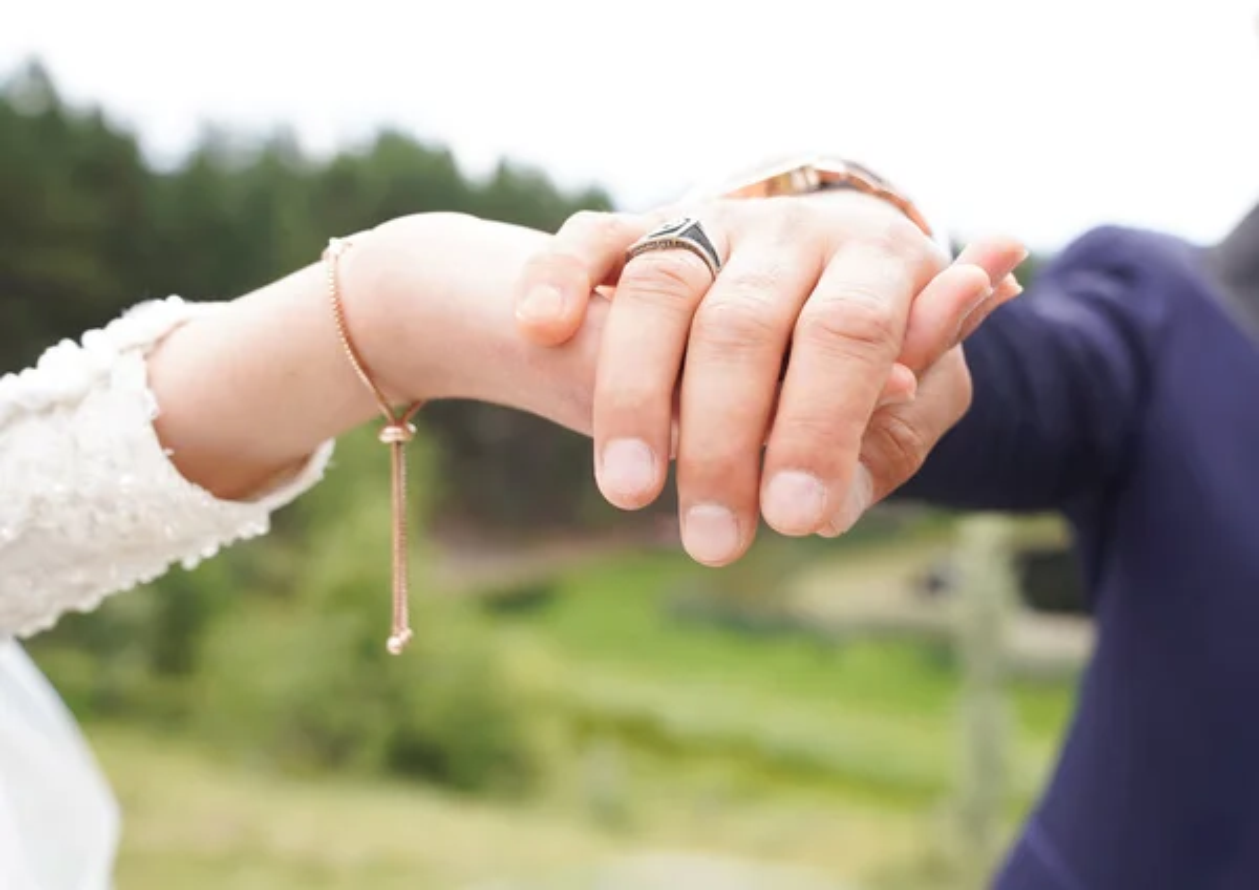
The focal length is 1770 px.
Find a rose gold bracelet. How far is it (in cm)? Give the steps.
Pixel: (387, 435)
Edge pixels: (340, 238), (399, 653)
Span in the image = √((399 − 340)² + (653 − 238)²) = 419 px
Actual span ≈ 11.0 cm
Depth = focal length × actual span ÷ span in the image = 1770 × 11.0 ÷ 419 = 46.5 cm
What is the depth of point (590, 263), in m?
0.43
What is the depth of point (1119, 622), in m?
0.61
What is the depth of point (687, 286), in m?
0.41
